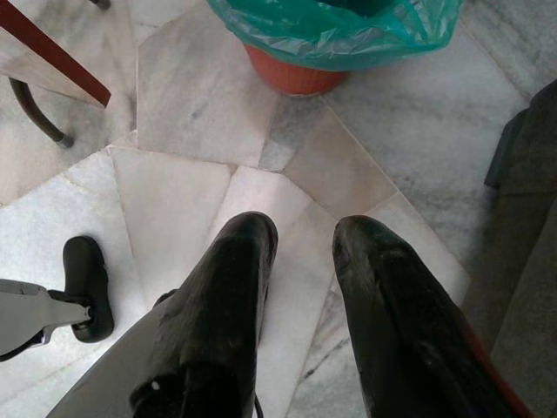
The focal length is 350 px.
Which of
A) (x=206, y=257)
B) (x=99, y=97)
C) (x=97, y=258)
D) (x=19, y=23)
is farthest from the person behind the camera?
(x=97, y=258)

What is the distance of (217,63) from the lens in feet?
2.095

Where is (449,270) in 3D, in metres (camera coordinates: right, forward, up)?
(0.310, 0.635, -0.121)

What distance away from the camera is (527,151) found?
513mm

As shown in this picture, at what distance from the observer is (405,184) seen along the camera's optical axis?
2.100 ft

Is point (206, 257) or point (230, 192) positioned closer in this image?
point (206, 257)

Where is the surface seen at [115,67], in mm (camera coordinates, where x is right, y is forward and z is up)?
(-302, 637, 251)

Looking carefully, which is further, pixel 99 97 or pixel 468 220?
pixel 468 220

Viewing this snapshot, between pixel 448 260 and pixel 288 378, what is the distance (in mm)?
360

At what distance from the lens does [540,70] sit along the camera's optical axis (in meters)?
0.645

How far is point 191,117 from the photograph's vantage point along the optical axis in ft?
2.093

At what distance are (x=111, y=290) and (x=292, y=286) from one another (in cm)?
33.0

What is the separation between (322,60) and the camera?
377 millimetres

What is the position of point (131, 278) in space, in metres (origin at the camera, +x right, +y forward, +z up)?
(-0.268, 0.630, -0.134)

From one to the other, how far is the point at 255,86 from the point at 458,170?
403 millimetres

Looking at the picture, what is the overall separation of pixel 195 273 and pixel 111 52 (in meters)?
0.697

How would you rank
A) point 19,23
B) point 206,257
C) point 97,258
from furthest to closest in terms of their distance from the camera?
1. point 97,258
2. point 19,23
3. point 206,257

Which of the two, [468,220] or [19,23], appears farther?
[468,220]

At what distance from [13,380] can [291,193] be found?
0.588 m

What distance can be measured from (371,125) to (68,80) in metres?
0.485

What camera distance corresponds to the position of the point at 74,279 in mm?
605

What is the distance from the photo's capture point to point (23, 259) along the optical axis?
0.630 metres

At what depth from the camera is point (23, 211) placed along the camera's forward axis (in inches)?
24.90
